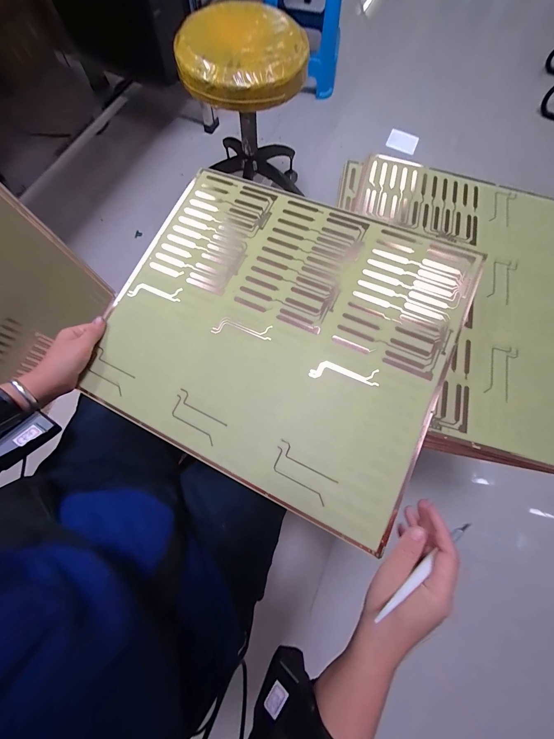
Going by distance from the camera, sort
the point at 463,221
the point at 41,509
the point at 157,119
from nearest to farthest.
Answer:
the point at 41,509
the point at 463,221
the point at 157,119

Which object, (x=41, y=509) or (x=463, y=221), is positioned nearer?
(x=41, y=509)

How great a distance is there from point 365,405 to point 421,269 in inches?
8.57

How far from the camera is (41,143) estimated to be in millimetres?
1099

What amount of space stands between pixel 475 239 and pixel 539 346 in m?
0.20

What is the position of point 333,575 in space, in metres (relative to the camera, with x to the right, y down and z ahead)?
(0.150, 0.550, 0.700)

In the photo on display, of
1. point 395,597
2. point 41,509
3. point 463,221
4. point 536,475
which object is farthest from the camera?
point 536,475

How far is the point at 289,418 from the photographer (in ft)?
1.16

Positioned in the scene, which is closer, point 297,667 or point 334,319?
point 297,667

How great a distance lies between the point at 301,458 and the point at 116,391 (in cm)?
28.7

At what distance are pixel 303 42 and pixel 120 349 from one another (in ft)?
2.84

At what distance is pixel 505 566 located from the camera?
135.2 cm

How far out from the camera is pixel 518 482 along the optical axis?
4.924ft

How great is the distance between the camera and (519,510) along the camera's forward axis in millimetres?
1457

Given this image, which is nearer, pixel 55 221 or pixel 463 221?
pixel 463 221

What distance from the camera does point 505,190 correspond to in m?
0.48

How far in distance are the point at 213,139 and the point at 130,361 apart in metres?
1.29

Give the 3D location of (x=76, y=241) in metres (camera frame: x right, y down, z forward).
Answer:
(-0.728, -0.462, 0.952)

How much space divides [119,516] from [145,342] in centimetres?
23.8

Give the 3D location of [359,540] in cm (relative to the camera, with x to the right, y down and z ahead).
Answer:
(9.6, 19.8, 30.4)

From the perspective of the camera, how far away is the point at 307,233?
414mm

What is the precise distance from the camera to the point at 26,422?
1.074ft

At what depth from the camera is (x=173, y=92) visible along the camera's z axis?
1.07m
